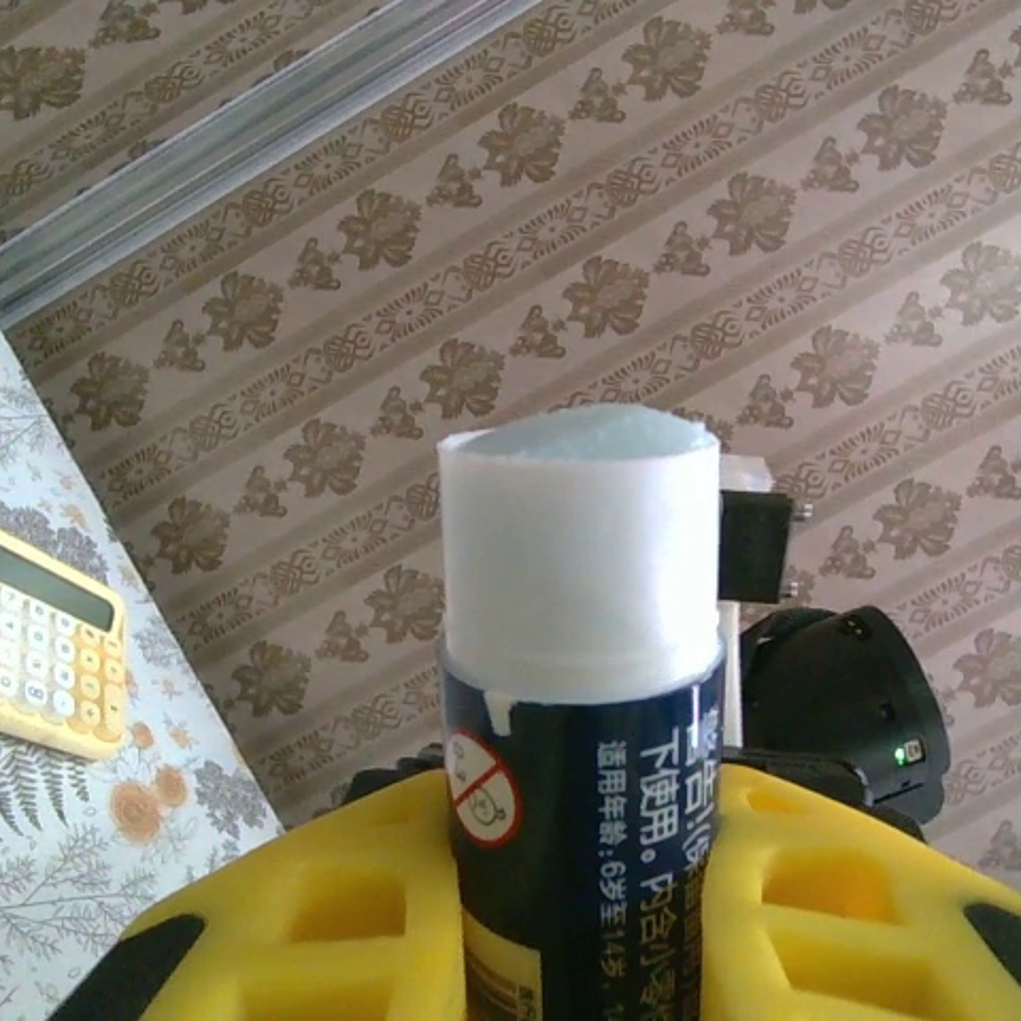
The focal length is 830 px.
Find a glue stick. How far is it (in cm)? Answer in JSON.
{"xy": [581, 515], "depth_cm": 6.1}
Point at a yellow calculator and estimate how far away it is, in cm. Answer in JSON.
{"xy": [22, 637], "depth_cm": 46.9}
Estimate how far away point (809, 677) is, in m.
0.250
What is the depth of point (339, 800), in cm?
71.3
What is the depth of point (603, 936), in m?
0.066
